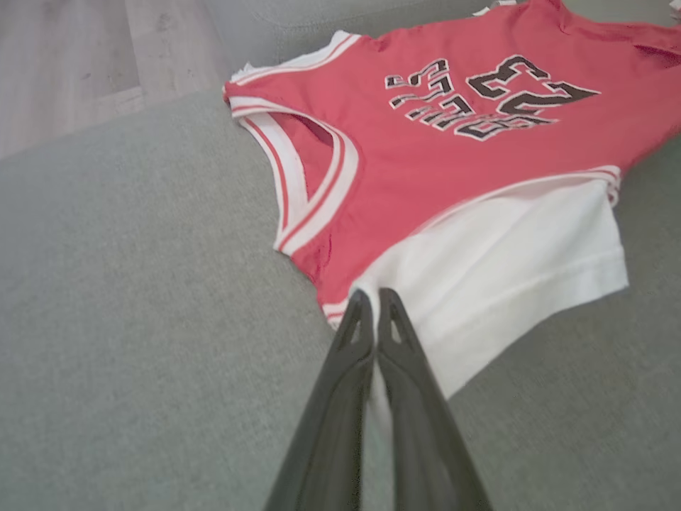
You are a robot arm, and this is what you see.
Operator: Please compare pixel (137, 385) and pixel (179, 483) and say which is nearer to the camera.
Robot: Pixel (179, 483).
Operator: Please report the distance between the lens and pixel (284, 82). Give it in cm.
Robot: 32.7 cm.
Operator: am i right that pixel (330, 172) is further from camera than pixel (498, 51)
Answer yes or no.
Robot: No.
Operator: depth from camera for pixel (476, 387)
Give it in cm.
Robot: 17.6 cm.
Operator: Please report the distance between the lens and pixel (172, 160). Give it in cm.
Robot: 29.2 cm.
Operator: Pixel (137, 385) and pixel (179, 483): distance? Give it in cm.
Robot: 5.7 cm.
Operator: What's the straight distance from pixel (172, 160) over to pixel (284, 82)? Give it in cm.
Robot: 12.2 cm.
